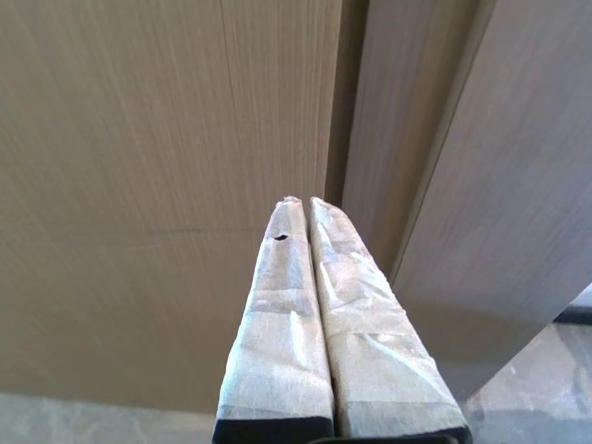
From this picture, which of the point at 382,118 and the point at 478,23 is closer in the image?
the point at 478,23

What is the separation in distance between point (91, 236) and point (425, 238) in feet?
0.93

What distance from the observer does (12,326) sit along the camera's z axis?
19.99 inches

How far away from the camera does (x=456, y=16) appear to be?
0.28 metres

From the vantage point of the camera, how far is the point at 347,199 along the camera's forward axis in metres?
0.41

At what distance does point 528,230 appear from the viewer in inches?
16.19

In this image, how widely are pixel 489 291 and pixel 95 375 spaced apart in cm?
50.5

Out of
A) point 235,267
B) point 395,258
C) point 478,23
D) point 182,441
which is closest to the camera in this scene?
point 478,23

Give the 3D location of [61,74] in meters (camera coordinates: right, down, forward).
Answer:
(-0.124, -0.078, 0.242)

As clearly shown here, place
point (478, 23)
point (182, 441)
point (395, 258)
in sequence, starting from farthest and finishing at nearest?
point (182, 441)
point (395, 258)
point (478, 23)

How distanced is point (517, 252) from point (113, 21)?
38.0 cm

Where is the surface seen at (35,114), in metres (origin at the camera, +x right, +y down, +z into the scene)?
(-0.151, -0.062, 0.265)

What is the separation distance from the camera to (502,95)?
309 mm

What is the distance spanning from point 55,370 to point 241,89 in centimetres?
54.6

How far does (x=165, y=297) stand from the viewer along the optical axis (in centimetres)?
42.9

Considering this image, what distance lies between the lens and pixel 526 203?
1.265 ft

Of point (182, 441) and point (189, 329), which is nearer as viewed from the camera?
point (189, 329)

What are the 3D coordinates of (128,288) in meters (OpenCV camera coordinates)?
(-0.154, 0.061, 0.422)

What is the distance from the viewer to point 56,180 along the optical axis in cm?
30.8

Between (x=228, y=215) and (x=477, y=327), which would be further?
(x=477, y=327)

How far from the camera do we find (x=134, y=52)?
9.13 inches

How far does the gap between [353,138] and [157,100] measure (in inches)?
5.99

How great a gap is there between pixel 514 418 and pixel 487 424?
4.4cm
